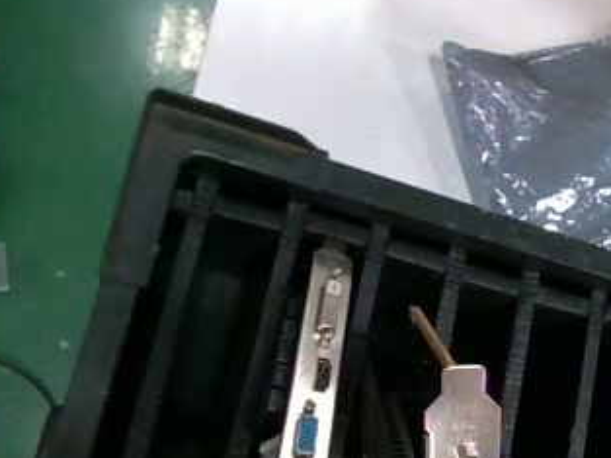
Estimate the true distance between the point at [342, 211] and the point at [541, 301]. I get 0.109 meters.
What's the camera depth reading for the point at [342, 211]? Approximately 0.347 meters.
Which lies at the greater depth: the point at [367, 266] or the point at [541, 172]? The point at [541, 172] lies farther out.
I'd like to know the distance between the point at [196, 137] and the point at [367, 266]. Best guess: 0.096 meters.
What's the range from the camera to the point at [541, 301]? The depth is 0.364 meters.
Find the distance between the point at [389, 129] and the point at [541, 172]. Best guess: 0.107 meters.
